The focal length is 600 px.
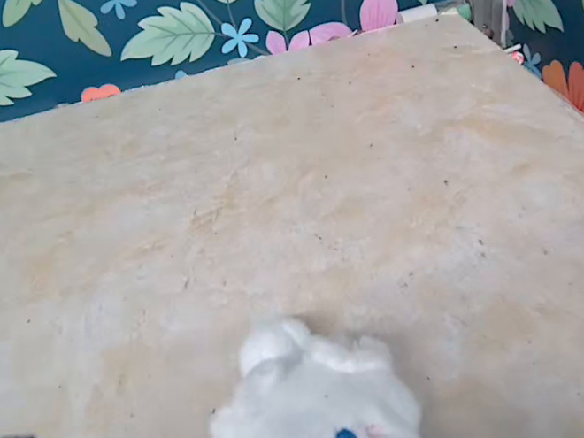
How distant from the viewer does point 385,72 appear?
445 millimetres

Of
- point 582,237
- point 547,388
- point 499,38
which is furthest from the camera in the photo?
point 499,38

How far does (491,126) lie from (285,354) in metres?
0.22

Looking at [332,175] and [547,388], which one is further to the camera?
[332,175]

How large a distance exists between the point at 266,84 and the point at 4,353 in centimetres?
25.3

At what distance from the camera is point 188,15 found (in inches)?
18.55

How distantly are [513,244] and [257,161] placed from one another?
0.16 meters

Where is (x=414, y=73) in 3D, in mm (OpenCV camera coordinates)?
(93, -103, 439)

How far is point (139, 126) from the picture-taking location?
42.6cm

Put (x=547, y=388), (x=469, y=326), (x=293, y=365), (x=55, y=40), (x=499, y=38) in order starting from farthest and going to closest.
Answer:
(x=499, y=38) → (x=55, y=40) → (x=469, y=326) → (x=547, y=388) → (x=293, y=365)

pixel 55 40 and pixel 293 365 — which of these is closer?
pixel 293 365

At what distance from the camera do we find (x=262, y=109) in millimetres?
426

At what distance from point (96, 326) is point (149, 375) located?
4.3 centimetres

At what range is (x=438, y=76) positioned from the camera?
17.00 inches

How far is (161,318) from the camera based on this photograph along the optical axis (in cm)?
29.2

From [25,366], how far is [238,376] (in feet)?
0.33

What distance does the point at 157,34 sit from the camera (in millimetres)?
474

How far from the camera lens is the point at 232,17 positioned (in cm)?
48.0

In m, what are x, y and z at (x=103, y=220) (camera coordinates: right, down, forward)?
(-0.110, -0.001, 0.352)

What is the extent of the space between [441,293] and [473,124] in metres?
0.14

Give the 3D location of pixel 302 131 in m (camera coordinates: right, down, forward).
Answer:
(0.007, -0.057, 0.399)

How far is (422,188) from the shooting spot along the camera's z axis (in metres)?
0.34

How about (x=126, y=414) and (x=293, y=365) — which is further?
(x=126, y=414)
